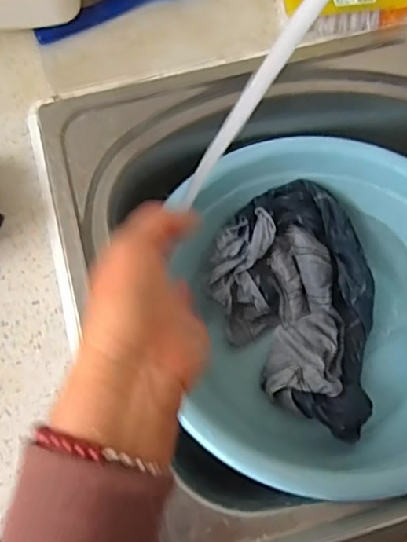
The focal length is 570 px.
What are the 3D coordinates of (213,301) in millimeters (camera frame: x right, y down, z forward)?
(11, 32, 611)

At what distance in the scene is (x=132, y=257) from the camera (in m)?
0.289

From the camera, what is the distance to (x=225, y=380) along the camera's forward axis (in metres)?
0.583

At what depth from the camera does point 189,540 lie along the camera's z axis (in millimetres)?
439

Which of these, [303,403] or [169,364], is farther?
[303,403]

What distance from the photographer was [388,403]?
0.573 meters

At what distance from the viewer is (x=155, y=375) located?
10.76 inches

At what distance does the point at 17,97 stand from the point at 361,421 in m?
0.442

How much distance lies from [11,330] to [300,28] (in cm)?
32.2

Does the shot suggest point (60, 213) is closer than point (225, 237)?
Yes

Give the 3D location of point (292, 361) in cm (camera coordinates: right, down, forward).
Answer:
(8.6, 8.6, 55.3)

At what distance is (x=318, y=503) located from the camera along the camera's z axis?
1.482 ft

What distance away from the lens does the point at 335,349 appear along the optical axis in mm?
572

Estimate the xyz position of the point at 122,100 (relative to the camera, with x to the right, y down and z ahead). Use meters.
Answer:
(-0.075, -0.159, 0.518)

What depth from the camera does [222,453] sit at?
464 millimetres

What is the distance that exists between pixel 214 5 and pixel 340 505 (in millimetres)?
466

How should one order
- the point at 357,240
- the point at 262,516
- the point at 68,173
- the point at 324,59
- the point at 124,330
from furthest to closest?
1. the point at 357,240
2. the point at 324,59
3. the point at 68,173
4. the point at 262,516
5. the point at 124,330

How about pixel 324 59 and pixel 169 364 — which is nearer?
pixel 169 364

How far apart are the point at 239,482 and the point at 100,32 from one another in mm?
426

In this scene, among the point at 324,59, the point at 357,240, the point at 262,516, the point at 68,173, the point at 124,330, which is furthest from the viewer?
the point at 357,240

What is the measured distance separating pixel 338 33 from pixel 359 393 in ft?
1.151

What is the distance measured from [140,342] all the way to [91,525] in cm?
7.8

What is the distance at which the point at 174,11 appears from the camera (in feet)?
1.776
